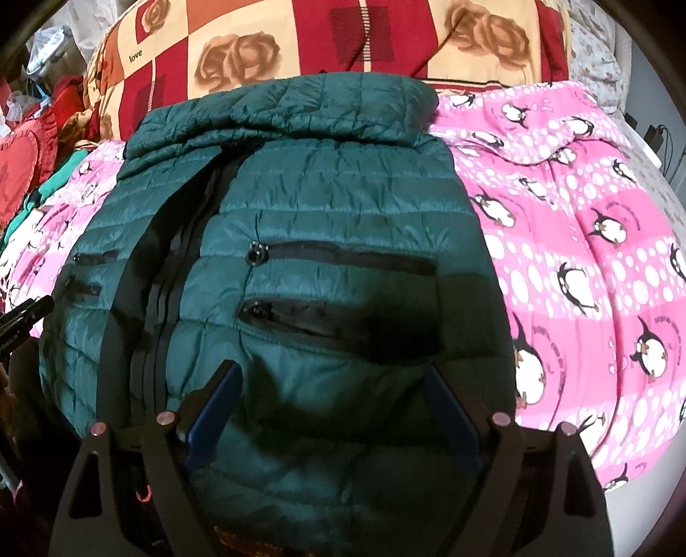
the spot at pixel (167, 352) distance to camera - 135 mm
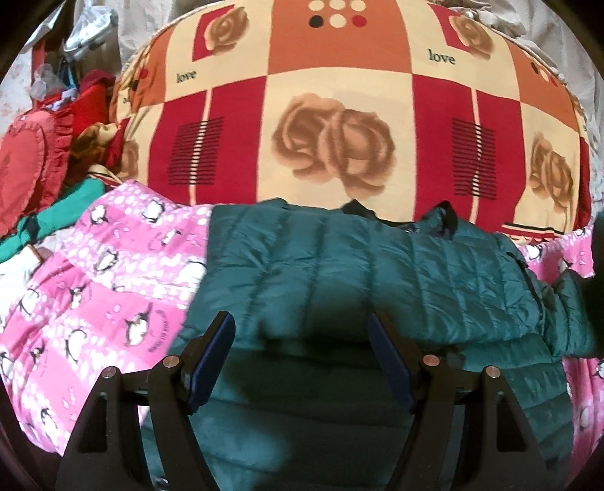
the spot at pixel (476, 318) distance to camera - 170 mm
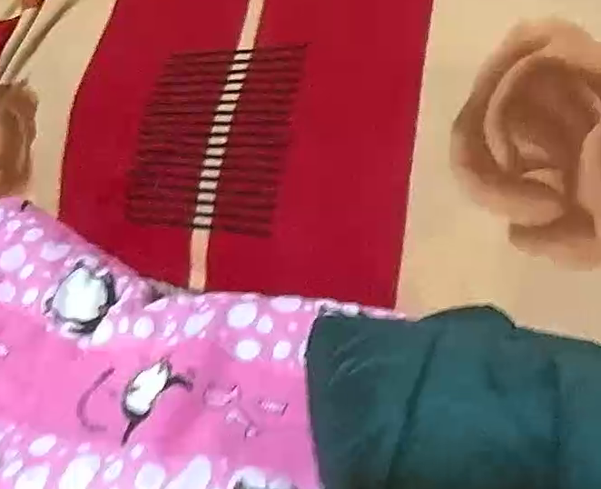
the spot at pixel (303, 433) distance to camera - 234 mm
